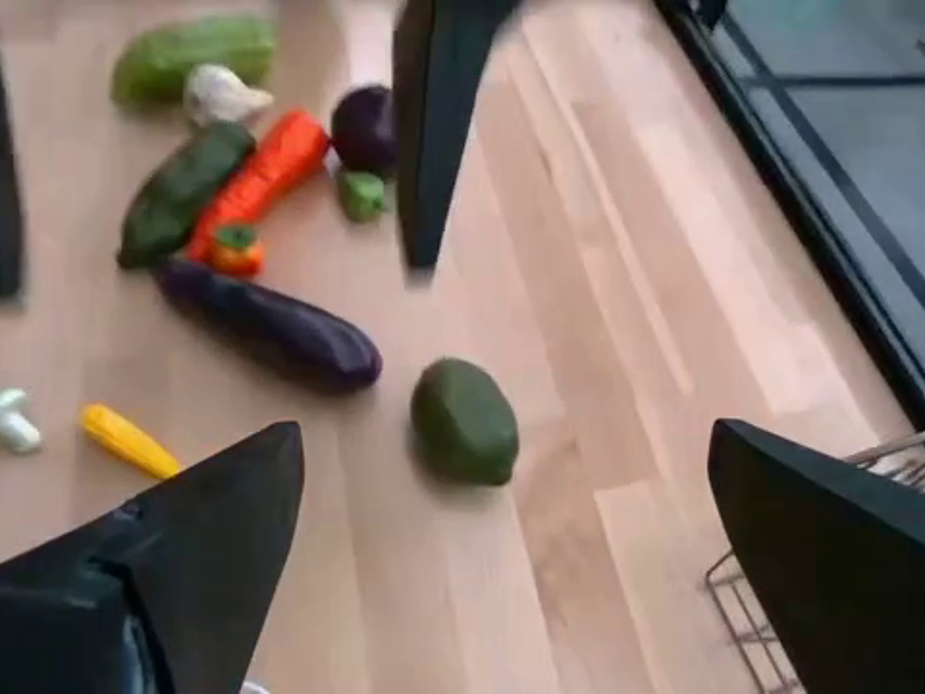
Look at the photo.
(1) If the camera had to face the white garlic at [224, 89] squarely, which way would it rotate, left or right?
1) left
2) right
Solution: 1
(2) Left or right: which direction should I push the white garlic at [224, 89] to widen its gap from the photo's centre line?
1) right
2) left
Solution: 2
